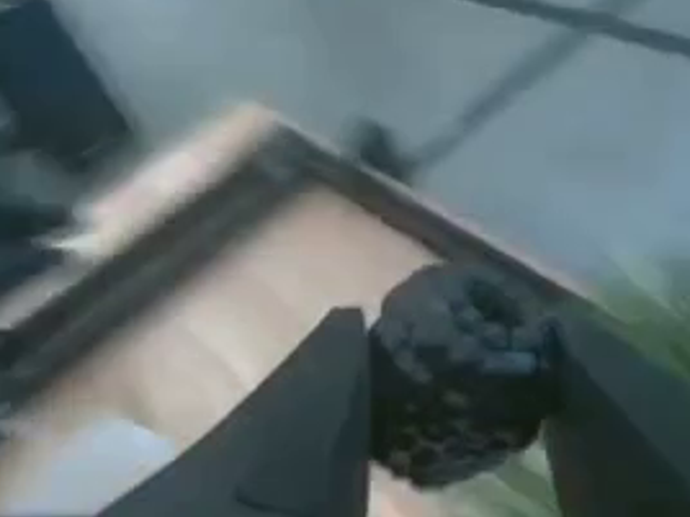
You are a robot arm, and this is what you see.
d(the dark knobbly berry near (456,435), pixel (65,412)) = 0.601 metres
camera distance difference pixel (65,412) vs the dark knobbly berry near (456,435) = 0.550 metres
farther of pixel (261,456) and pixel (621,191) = pixel (621,191)
